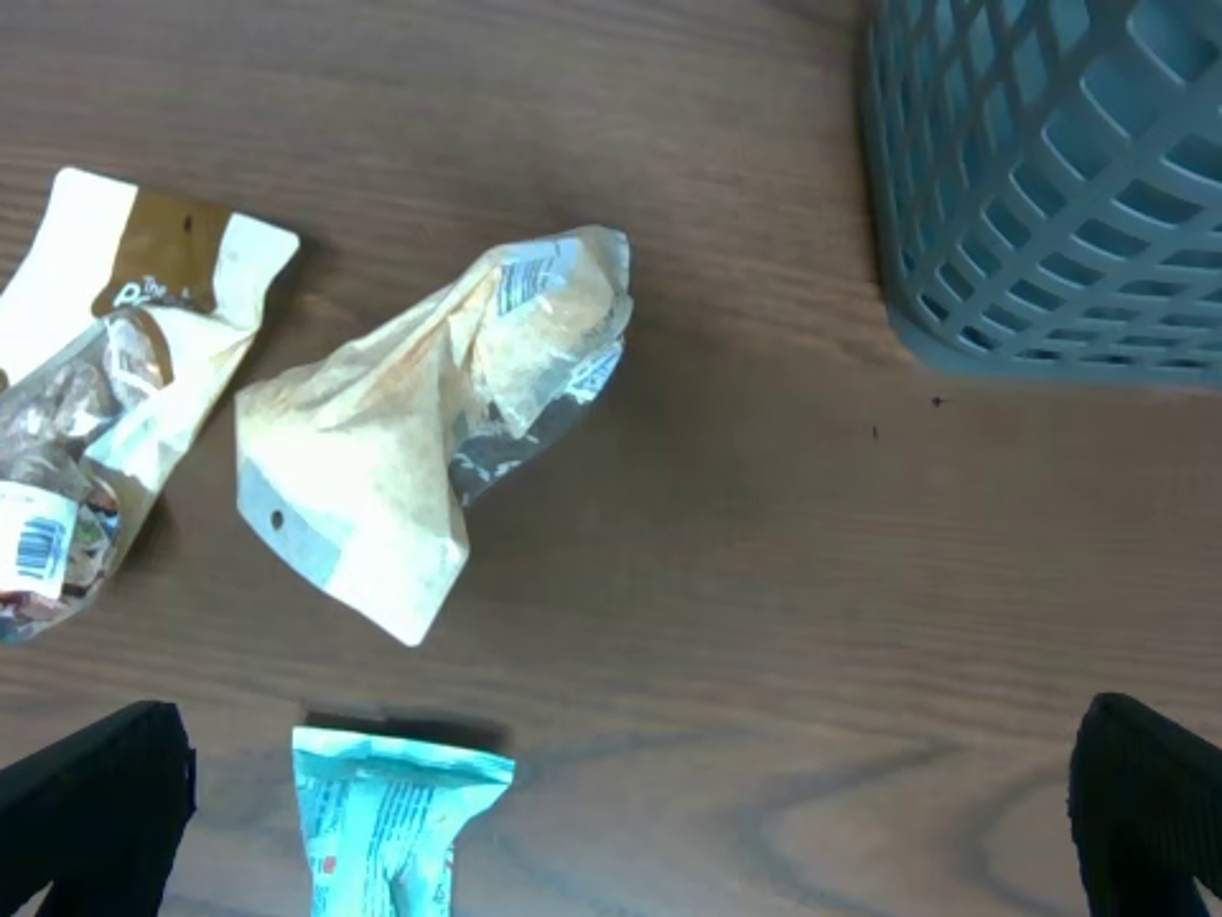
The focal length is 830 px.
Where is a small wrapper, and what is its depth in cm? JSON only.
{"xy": [380, 434], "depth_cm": 31.5}
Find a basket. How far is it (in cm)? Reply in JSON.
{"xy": [1126, 149], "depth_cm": 24.0}
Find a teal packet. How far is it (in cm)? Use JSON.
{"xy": [390, 790], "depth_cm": 29.3}
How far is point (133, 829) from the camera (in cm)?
8.9
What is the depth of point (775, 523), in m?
0.38
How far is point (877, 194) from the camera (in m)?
0.42
